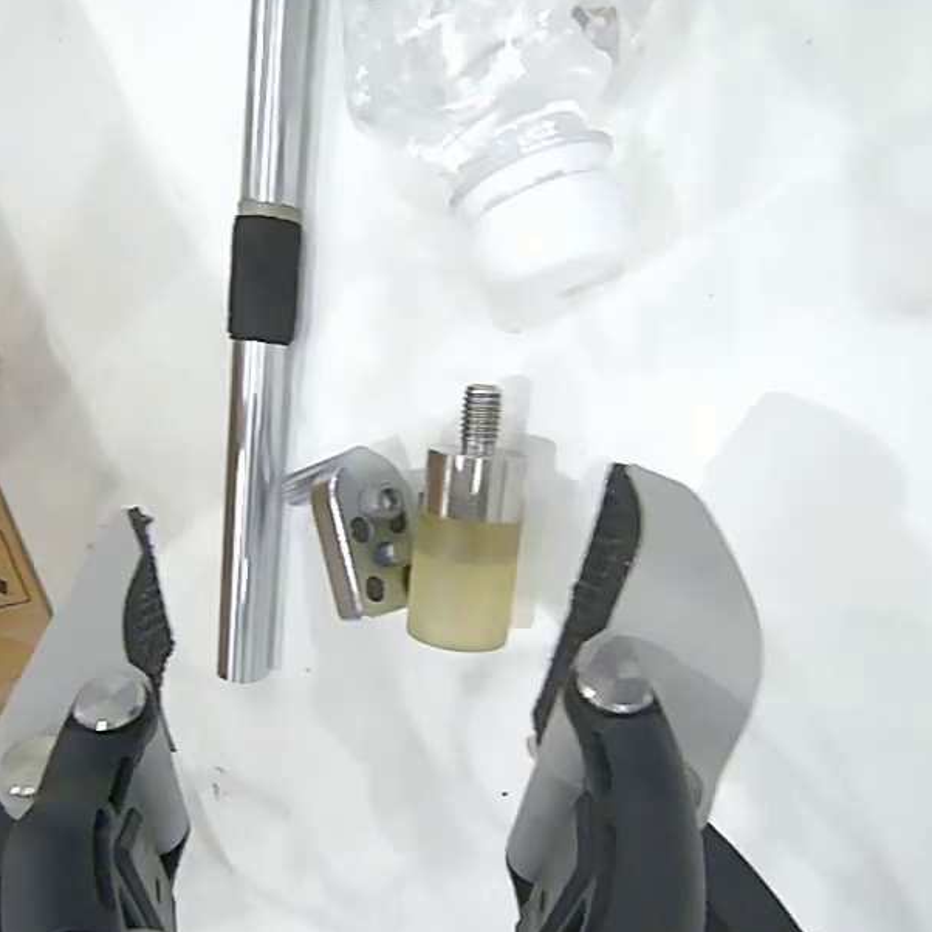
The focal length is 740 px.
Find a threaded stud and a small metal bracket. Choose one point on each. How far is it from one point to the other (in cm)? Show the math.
Threaded stud: pixel (471, 533), depth ~ 16.8 cm
Small metal bracket: pixel (356, 541), depth ~ 18.7 cm
Difference in the image plane ~ 2.7 cm
Depth difference = 18.7 - 16.8 = 1.9 cm
Distance = sqrt(difference in the image plane**2 + depth difference**2) = sqrt(2.7**2 + 1.9**2) = 3.3 cm
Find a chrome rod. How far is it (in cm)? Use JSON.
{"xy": [267, 256], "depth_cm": 19.8}
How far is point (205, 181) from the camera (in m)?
0.228
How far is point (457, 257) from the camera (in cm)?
18.2
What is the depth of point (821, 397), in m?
0.143
